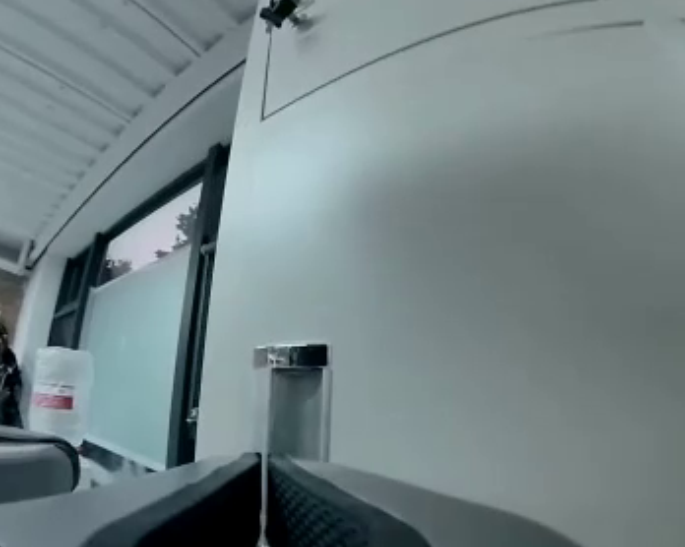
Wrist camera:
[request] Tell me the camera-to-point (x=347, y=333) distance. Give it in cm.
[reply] 13.0 cm.
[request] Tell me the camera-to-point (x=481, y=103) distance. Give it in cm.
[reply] 13.8 cm.
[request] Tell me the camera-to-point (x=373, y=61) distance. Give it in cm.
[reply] 18.3 cm.
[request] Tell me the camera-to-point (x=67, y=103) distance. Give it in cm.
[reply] 130.9 cm.
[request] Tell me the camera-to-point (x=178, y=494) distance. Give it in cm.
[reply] 5.9 cm.
